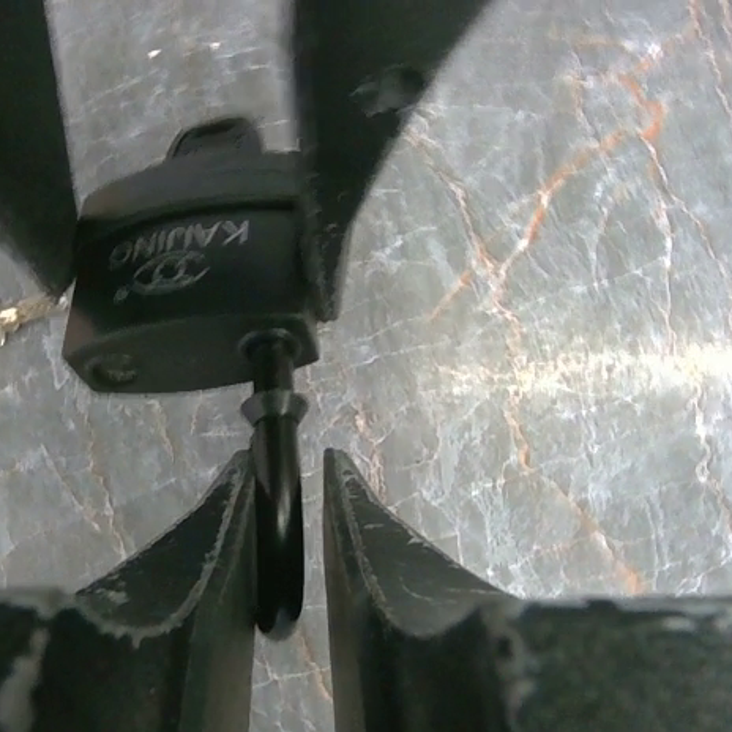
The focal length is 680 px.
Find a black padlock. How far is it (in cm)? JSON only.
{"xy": [190, 276], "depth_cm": 13.7}
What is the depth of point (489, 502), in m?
0.211
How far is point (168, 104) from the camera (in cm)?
25.5
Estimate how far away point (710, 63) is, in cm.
23.0
